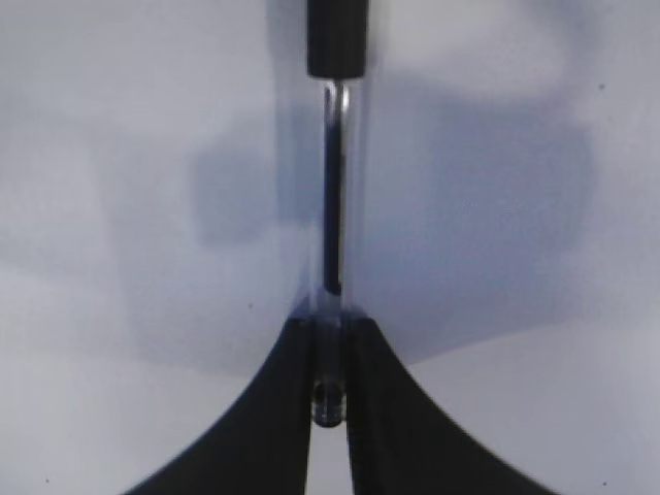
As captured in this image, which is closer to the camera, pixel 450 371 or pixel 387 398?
pixel 387 398

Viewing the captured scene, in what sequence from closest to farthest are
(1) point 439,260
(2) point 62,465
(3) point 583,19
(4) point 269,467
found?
(4) point 269,467
(3) point 583,19
(1) point 439,260
(2) point 62,465

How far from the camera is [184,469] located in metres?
0.06

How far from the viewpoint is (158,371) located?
122mm

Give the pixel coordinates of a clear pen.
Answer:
(332, 237)

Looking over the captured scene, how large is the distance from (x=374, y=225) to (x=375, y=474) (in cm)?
5.1

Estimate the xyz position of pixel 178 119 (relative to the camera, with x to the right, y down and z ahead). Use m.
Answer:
(-0.028, -0.020, 0.094)

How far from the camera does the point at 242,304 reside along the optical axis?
11.3 cm

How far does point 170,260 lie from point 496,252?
0.228 feet

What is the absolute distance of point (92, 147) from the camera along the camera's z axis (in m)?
0.10

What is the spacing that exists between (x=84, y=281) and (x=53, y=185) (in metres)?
0.02

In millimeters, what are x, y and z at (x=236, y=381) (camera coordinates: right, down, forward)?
(-23, 37, 124)

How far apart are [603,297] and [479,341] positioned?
29 millimetres

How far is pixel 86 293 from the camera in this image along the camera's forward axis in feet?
0.36

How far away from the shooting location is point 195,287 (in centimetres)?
11.1

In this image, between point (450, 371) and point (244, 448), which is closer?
point (244, 448)

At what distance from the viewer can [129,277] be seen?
10.9 centimetres

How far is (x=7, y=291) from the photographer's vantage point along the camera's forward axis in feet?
0.36
